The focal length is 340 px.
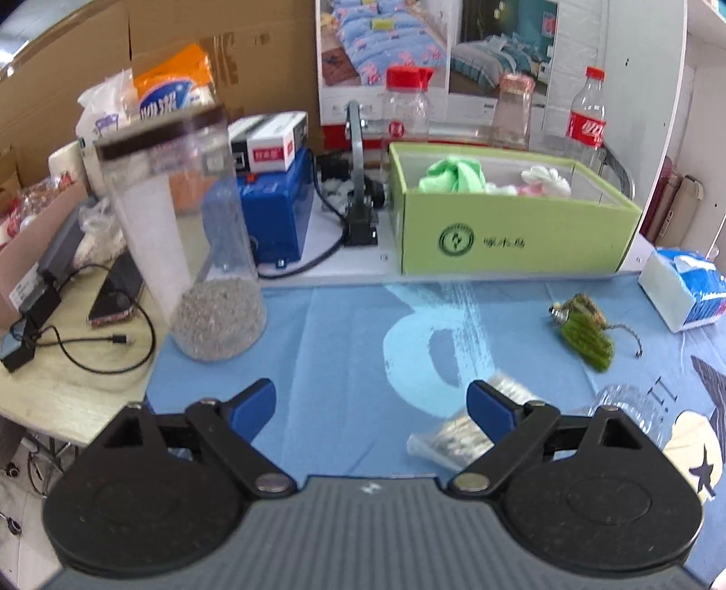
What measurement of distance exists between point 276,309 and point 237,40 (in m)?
0.431

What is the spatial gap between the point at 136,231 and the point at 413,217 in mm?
218

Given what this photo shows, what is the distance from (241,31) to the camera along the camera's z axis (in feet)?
1.196

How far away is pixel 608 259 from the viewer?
0.322 m

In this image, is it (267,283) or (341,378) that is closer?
(341,378)

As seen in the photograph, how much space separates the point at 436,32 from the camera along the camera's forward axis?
0.392 m

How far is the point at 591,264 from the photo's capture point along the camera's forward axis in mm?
328

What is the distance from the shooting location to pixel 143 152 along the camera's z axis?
14.2 cm

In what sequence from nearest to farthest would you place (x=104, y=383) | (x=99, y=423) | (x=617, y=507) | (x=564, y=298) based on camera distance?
(x=617, y=507) < (x=99, y=423) < (x=104, y=383) < (x=564, y=298)

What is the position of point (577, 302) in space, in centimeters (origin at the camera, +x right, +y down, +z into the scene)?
(19.0, 0.2, 27.5)

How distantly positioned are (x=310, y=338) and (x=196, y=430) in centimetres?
21.3

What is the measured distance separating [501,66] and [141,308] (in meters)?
0.633

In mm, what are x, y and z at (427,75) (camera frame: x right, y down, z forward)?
(68, -287, 357)

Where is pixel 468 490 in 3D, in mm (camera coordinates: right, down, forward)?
(18, 37, 57)

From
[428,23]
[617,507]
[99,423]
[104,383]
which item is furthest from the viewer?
[428,23]

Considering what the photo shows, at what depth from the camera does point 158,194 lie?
0.540 feet

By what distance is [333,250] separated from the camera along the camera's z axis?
1.167ft

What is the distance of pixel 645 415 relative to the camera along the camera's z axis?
0.453 feet

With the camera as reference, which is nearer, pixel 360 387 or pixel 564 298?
pixel 360 387

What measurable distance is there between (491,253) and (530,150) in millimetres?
282

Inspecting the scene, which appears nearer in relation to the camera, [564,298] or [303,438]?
[303,438]

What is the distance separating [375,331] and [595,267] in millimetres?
267

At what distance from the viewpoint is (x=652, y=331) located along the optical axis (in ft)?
0.944
